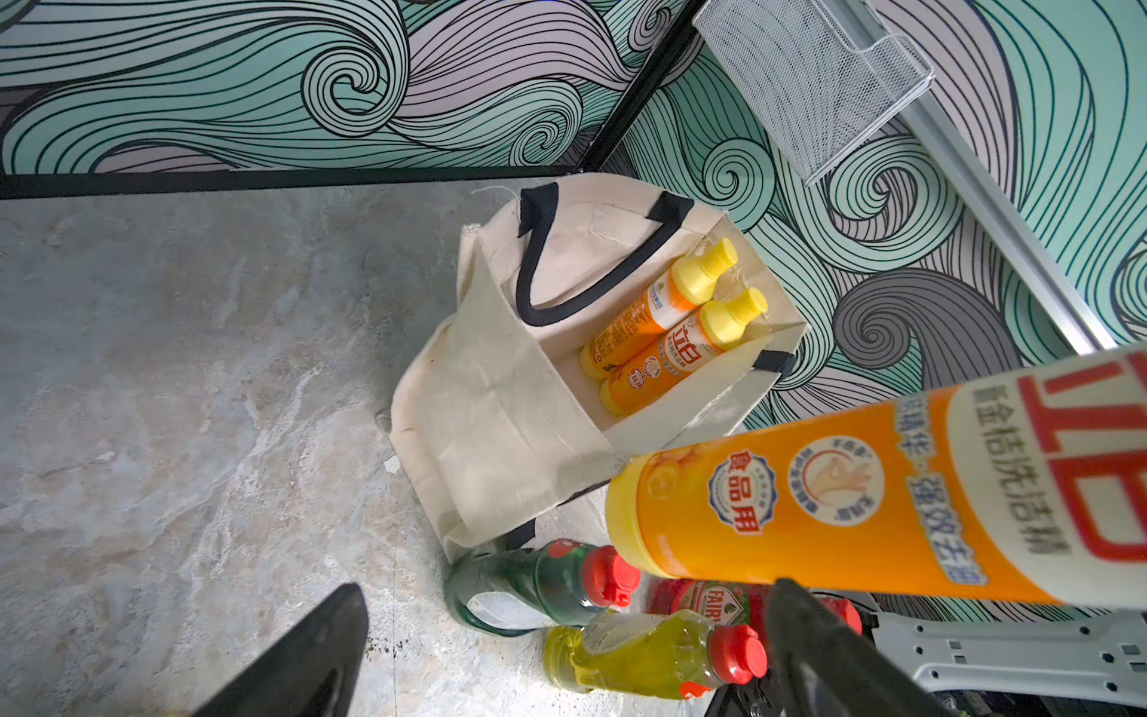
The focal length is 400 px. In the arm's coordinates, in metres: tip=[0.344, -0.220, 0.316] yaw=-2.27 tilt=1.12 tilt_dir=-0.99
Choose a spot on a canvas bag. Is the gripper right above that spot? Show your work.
Canvas bag: pixel (497, 404)
Going straight down, the gripper lands at: (367, 626)
Offset right in the image ~ 0.021 m
Offset up in the image ~ 0.107 m
Image right, in the arm's axes = (cos(yaw), sin(yaw)) = (cos(-2.27), sin(-2.27)) = (-0.644, -0.765)
Image up, in the arm's axes = (-sin(yaw), cos(yaw)) = (0.765, -0.644)
Move = offset right * image right + offset up * image up = 0.021 * (-0.644, -0.765) + 0.107 * (0.765, -0.644) = (0.068, -0.085) m
New position = tip + move = (0.344, -0.220) + (0.068, -0.085) = (0.412, -0.305) m
Length of the move = sqrt(0.068**2 + (-0.085)**2) = 0.109 m
Lined up (within 0.02 m)? 0.109 >= 0.02, so no
